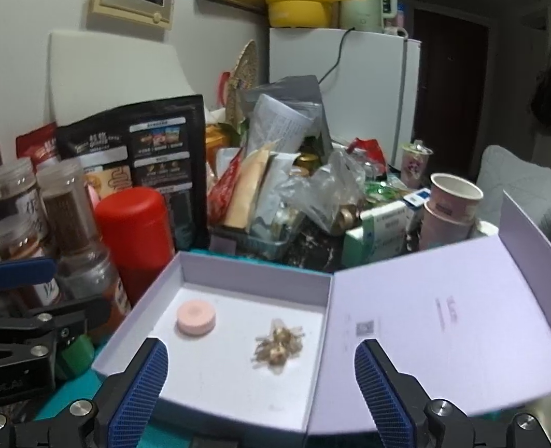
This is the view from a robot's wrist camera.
Input: the depth at the black pouch at (148, 151) (cm)? Use a full sentence.
Output: The camera's distance to the black pouch at (148, 151) comes out to 45 centimetres.
Input: Calculate the distance from pixel (97, 111) to the small golden brooch at (277, 343). Answer in cm. Use a full sentence.
Output: The estimated distance from the small golden brooch at (277, 343) to pixel (97, 111) is 47 centimetres.
Input: Identify the one closer to the camera: pixel (97, 111) or the small golden brooch at (277, 343). Use a full sentence.
Output: Depth-wise, of pixel (97, 111) and the small golden brooch at (277, 343), the nearer is the small golden brooch at (277, 343).
Input: Compute the norm of the vector from the black pouch at (148, 151) to pixel (470, 23). Answer in cm. Use a full sentence.
Output: A straight line from the black pouch at (148, 151) to pixel (470, 23) would be 389 centimetres long.
Input: What distance is the pink round case at (195, 316) from the camera at (cm)? Use a full sentence.
Output: The pink round case at (195, 316) appears at a camera distance of 38 centimetres.
